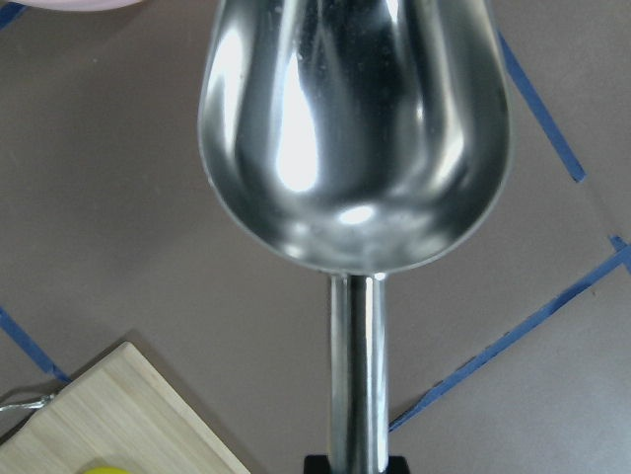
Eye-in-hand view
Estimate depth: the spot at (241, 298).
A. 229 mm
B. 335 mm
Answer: B
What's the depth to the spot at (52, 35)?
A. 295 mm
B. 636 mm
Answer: A
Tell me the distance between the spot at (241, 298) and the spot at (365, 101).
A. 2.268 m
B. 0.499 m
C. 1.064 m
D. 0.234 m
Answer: D
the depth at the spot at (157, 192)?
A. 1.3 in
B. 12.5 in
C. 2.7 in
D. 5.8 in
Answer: B
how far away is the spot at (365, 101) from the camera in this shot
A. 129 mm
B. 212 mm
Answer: A
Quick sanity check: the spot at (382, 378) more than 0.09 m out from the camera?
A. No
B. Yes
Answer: B
